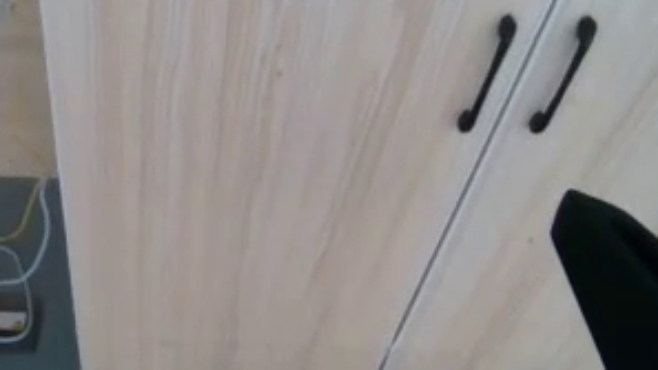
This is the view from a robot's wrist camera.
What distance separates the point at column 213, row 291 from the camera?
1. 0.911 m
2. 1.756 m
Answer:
1. 0.911 m
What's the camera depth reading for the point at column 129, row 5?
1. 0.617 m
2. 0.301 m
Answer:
1. 0.617 m
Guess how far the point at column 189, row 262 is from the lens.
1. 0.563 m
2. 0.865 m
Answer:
2. 0.865 m
